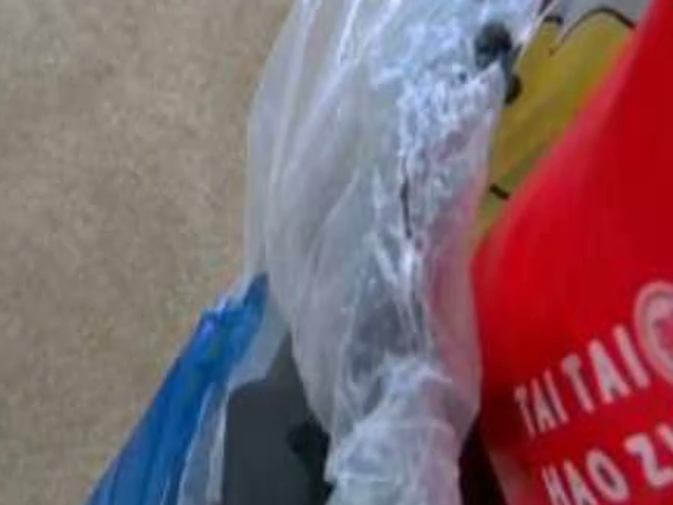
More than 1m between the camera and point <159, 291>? No
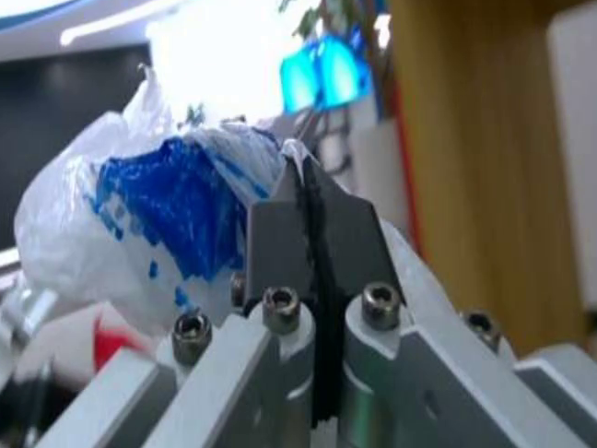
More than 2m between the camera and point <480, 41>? No
